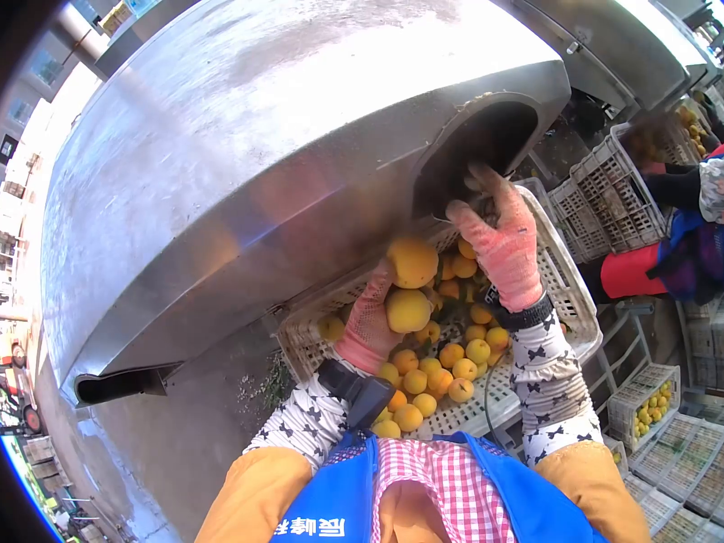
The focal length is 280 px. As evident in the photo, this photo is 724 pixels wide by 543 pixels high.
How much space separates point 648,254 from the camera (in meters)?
0.47

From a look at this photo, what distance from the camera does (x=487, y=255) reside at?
0.25 m

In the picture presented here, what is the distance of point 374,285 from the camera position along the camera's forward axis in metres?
0.32

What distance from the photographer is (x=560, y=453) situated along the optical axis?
0.18 m

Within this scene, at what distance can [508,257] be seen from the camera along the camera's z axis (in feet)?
0.80

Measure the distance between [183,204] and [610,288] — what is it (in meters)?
1.07

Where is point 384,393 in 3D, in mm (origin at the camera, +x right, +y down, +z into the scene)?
(24, 139, 296)

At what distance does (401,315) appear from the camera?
0.33m

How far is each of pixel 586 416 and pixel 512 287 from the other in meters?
0.20

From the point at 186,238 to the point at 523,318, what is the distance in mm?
327

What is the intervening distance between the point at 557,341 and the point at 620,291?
0.71 m

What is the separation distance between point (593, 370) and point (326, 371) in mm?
1667

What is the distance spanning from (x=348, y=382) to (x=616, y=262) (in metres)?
0.90

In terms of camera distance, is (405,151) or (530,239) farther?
(530,239)

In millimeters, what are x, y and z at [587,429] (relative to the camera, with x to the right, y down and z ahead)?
(242, 177, 192)

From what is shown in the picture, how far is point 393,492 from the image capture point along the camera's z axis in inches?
6.98

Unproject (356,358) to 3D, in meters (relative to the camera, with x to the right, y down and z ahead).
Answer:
(-0.008, 0.106, 0.328)

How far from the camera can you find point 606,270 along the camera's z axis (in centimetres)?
65.6

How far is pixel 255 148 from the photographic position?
18.3 centimetres
